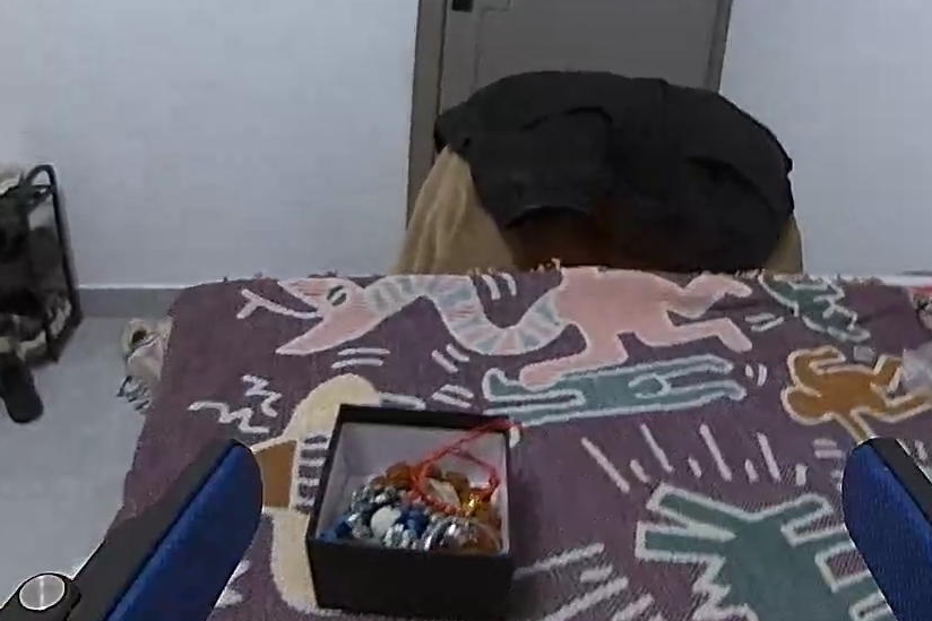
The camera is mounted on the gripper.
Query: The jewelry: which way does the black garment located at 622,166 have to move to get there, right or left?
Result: left
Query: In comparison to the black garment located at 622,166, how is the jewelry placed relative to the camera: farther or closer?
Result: closer
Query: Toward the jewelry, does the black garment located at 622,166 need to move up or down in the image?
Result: down
